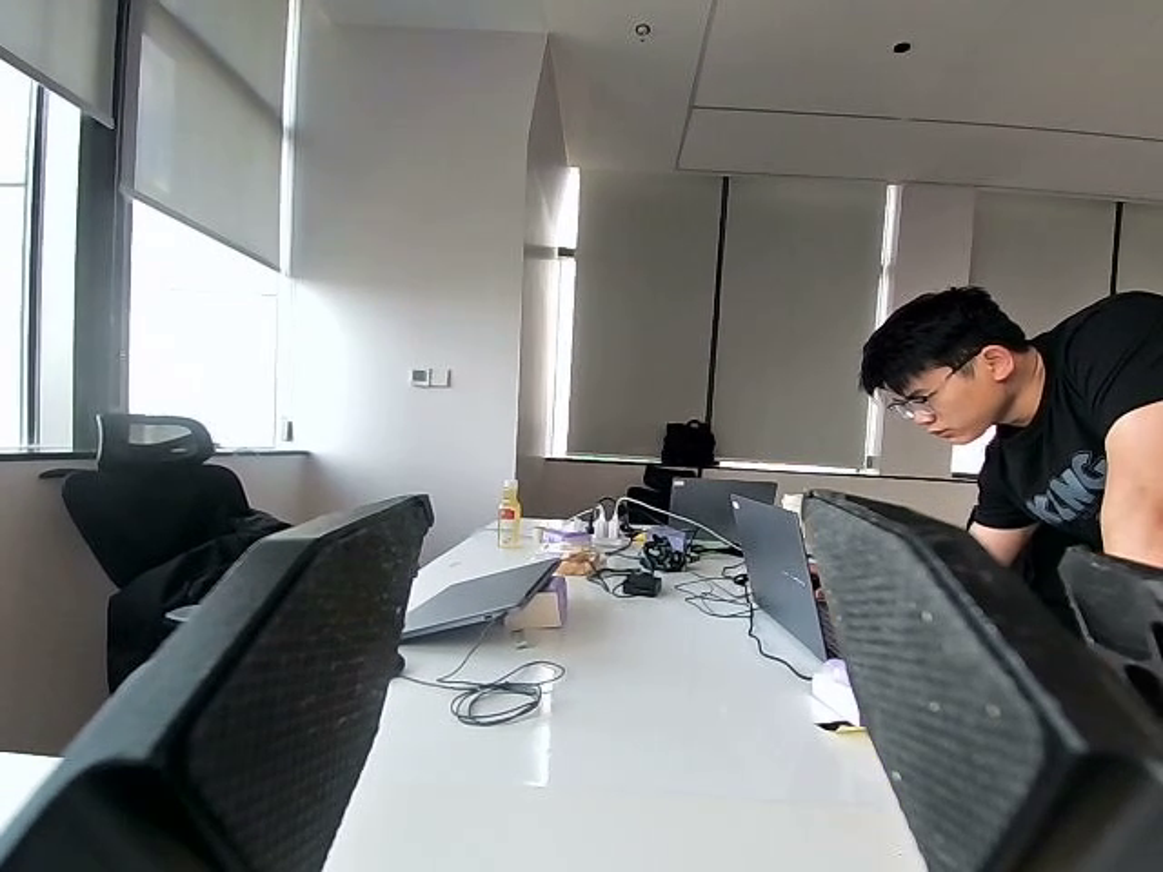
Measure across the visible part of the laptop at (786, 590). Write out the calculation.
Physical size ≈ 25.0 cm
Edges: (758, 501), (804, 645)
Apparent size = √((804 − 758)² + (645 − 501)²) = 151 px
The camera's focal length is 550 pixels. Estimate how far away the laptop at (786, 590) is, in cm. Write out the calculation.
Depth = focal length × physical size / apparent size = 550 × 25.0 / 151 = 91.1 cm
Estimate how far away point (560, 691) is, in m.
0.695
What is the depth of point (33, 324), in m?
1.400
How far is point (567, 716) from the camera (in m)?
0.630
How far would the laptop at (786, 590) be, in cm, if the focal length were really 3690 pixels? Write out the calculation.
Depth = focal length × physical size / apparent size = 3690 × 25.0 / 151 = 610.9 cm
